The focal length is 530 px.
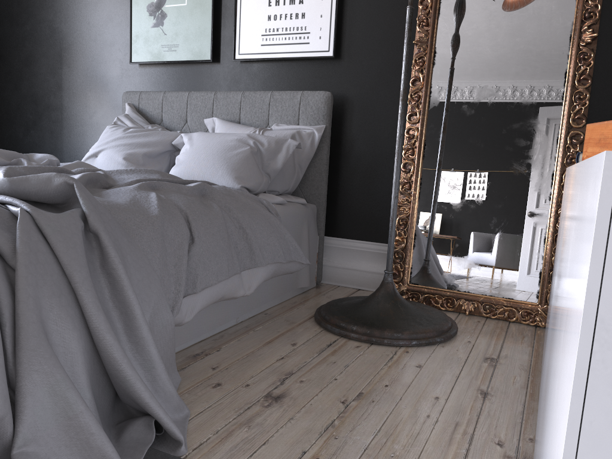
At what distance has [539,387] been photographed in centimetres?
202

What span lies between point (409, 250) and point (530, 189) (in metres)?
0.77

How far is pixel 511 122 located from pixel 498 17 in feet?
1.99

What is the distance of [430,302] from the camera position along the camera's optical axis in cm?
323

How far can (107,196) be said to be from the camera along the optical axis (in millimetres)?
2192

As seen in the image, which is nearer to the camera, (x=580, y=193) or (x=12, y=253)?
(x=580, y=193)

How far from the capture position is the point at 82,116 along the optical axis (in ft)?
15.0

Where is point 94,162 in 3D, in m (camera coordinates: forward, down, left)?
(3.51, -0.51, 1.40)

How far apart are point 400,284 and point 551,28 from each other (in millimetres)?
1667

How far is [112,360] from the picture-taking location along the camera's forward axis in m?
1.49

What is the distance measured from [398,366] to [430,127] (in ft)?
5.16

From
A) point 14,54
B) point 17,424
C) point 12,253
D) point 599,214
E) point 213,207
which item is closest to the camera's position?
point 599,214

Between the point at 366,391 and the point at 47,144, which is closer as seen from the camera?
the point at 366,391

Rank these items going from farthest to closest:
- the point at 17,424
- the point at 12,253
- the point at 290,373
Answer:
the point at 290,373 > the point at 12,253 > the point at 17,424

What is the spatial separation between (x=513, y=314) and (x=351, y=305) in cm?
95

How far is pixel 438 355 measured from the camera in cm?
243

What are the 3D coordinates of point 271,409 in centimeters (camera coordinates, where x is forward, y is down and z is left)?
(183, 59, 12)

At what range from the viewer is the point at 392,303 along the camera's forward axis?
277 centimetres

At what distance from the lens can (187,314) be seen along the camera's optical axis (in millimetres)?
2101

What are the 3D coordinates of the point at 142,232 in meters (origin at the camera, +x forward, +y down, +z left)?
(1.94, -0.03, 0.60)

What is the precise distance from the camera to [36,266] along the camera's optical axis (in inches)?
56.5

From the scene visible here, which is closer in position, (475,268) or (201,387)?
(201,387)

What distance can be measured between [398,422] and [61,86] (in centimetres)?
422
